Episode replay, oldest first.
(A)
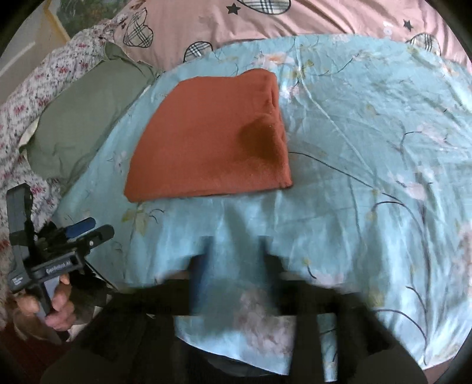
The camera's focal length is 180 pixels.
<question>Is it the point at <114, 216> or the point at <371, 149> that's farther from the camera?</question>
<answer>The point at <114, 216></answer>
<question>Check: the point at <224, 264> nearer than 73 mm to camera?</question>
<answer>No</answer>
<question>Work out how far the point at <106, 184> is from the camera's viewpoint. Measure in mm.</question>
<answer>331 mm</answer>
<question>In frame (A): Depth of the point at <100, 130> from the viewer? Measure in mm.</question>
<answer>467 mm</answer>
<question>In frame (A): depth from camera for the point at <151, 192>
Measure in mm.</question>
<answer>223 mm</answer>
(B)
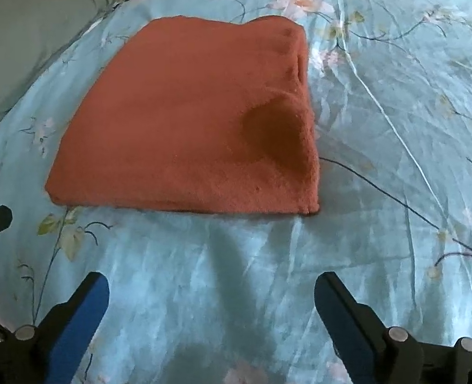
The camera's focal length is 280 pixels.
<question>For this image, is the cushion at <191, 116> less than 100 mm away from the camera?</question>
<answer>No</answer>
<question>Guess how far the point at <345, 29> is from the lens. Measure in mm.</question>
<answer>331 mm</answer>
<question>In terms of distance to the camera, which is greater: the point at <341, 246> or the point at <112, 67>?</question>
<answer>The point at <112, 67></answer>
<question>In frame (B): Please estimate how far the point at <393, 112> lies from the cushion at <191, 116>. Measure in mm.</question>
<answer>175 mm</answer>
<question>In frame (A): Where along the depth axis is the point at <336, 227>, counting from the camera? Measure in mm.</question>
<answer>127 mm</answer>
